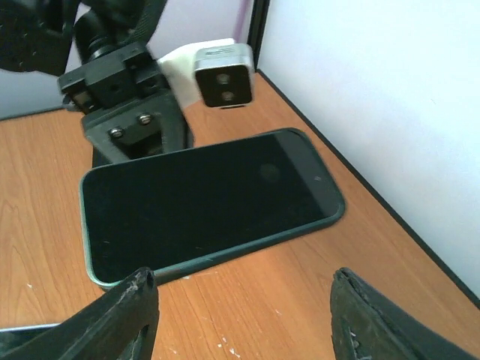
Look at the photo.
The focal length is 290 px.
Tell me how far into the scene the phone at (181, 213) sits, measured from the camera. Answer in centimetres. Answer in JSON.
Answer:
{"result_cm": 16.3}
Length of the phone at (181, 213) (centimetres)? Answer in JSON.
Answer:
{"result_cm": 14.8}
